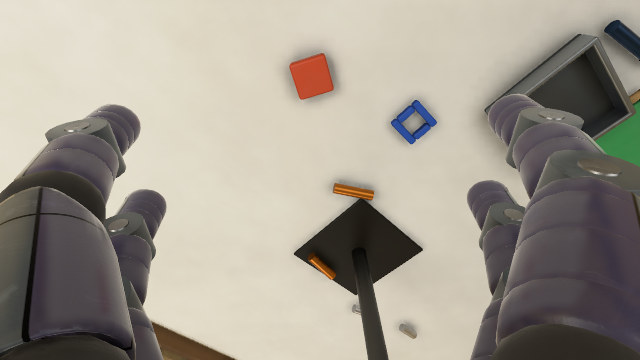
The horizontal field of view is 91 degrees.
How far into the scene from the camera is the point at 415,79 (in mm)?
397

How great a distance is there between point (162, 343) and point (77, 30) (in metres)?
2.03

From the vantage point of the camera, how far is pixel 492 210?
0.14 meters

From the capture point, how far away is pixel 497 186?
0.510 feet

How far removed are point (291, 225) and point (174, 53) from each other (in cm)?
29.3

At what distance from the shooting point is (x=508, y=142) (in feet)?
0.41

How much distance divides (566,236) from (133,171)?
0.51 m

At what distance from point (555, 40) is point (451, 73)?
12.4cm

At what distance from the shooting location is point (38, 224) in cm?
6.2

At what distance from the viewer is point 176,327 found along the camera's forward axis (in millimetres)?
643

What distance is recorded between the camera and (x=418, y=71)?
392mm

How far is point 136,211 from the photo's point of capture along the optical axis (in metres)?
0.14

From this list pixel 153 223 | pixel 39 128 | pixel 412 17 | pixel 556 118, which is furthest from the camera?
pixel 39 128

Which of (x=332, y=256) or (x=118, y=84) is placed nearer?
(x=118, y=84)

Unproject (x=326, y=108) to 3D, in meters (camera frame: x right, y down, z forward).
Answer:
(0.009, -0.094, 0.413)

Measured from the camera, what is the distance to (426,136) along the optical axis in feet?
1.44

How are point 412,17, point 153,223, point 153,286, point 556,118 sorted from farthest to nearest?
point 153,286, point 412,17, point 153,223, point 556,118

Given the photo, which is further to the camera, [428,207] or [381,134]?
[428,207]

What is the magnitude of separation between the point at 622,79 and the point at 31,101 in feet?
2.48

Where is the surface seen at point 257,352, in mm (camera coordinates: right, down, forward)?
(-139, 383, 697)

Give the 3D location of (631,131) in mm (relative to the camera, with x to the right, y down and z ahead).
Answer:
(427, -67, 431)

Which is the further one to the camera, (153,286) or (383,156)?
(153,286)

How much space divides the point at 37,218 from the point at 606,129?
0.55 metres
